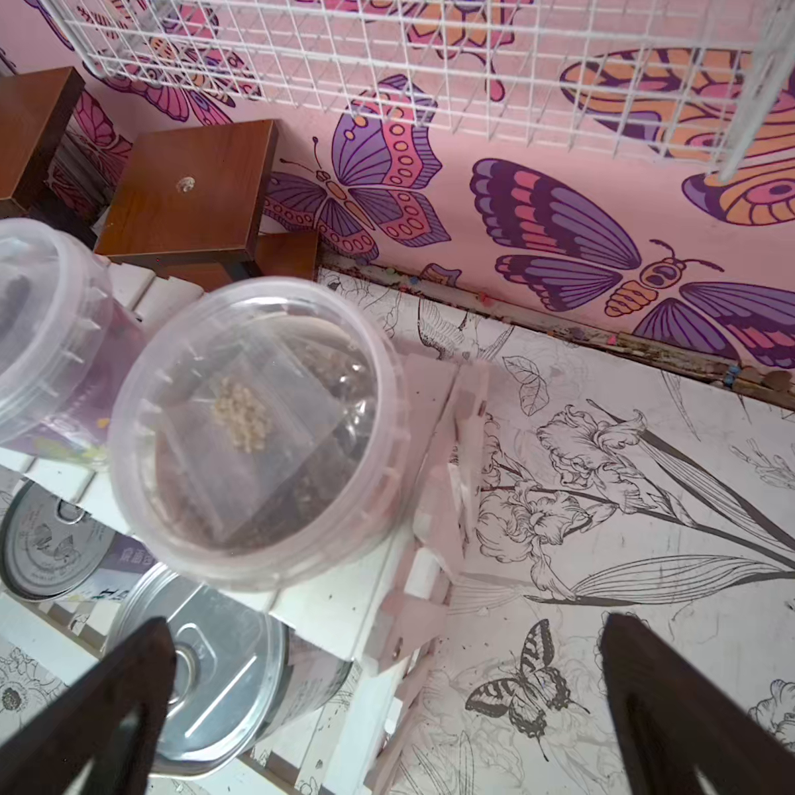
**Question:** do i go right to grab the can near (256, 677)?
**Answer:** no

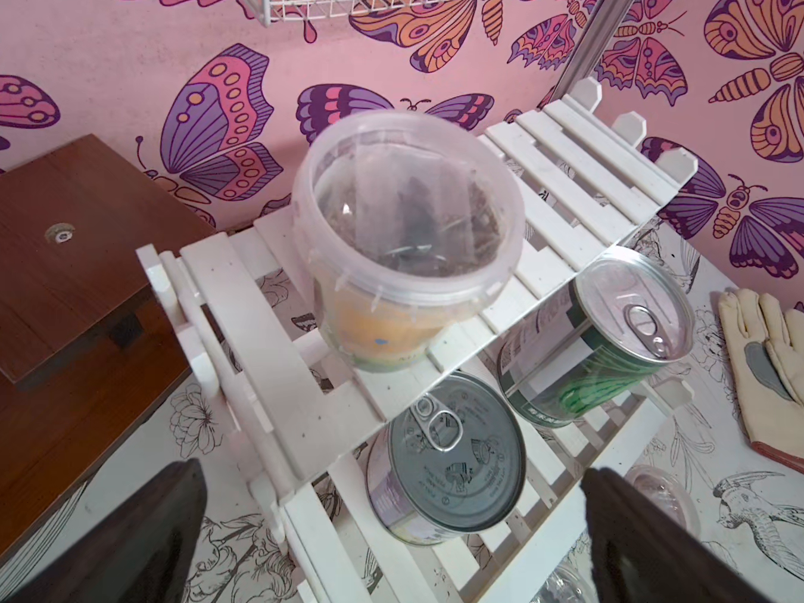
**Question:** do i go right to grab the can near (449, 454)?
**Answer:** yes

